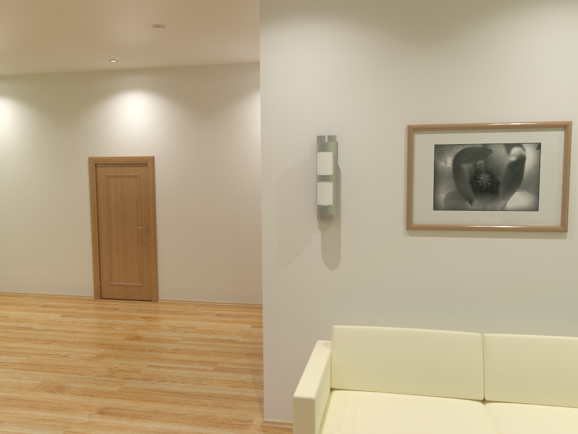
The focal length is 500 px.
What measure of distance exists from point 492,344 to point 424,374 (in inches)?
17.5

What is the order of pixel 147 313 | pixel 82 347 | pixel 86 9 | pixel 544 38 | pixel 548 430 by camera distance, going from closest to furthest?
pixel 548 430, pixel 544 38, pixel 86 9, pixel 82 347, pixel 147 313

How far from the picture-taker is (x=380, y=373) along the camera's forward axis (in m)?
3.09

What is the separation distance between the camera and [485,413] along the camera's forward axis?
2.85m

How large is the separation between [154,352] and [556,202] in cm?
403

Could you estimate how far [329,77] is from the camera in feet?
11.2

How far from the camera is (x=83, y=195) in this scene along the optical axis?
24.3 ft

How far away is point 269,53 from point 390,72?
2.75ft

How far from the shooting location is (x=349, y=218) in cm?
346

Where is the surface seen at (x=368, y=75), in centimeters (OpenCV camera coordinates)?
(53, -95, 335)

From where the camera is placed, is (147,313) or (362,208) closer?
(362,208)

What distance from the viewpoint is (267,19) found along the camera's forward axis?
345 cm

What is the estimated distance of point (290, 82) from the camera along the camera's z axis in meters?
3.46

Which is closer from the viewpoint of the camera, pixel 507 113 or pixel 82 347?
pixel 507 113

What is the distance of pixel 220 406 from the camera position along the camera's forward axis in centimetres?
403

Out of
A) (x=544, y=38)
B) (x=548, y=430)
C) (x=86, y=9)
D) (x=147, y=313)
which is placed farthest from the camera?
(x=147, y=313)

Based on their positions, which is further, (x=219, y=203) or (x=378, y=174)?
(x=219, y=203)

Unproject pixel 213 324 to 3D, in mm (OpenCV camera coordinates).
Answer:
(-943, 1335, 6215)

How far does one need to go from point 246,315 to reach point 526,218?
4.17 metres

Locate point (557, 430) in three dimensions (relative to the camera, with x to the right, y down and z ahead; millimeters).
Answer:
(1400, 1112, 2606)

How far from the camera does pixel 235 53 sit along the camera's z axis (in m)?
6.22

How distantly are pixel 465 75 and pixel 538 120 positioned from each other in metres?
0.53

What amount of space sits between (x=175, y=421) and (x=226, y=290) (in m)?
3.34
